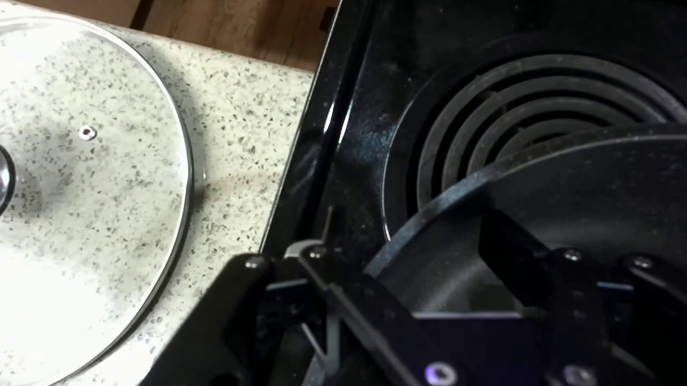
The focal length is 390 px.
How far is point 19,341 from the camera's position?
0.26 m

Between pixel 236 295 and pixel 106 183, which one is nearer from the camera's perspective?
pixel 236 295

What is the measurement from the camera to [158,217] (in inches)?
10.39

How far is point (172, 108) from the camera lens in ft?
0.88

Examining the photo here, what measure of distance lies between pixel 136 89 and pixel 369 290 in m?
0.26

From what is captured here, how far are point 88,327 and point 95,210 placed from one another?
76mm

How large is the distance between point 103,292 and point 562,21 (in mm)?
326

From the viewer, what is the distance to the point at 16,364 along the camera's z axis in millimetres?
253

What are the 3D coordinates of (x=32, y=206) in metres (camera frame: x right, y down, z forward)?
(-0.216, 0.008, 0.272)

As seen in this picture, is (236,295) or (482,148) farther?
(482,148)

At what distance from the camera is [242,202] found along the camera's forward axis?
26.3 centimetres

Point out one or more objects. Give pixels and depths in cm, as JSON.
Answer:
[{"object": "pale speckled desk", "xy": [242, 129], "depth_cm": 27.3}, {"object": "black knob", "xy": [4, 180], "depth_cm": 24.1}]

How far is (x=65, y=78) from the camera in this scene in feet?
0.94

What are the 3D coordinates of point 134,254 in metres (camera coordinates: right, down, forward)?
(-0.140, 0.040, 0.260)

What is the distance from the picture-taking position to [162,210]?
0.27 meters

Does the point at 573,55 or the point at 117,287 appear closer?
the point at 573,55

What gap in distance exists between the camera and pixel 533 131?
0.20 metres

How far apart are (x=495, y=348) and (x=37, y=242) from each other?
0.989 feet
